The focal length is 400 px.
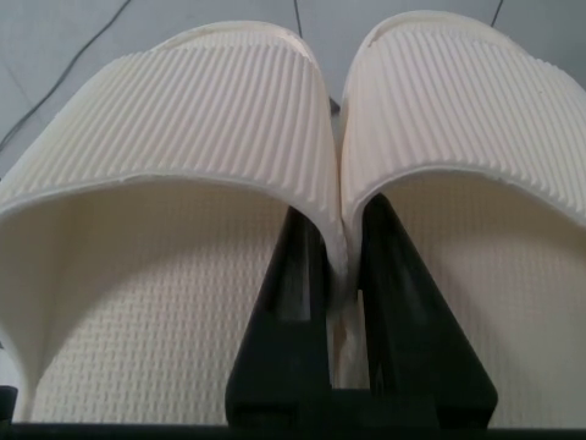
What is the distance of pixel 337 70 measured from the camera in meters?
0.401

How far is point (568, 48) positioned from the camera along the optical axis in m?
0.311

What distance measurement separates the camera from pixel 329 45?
384 mm

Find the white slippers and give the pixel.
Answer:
[166, 245]

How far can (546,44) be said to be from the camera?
31.7 centimetres
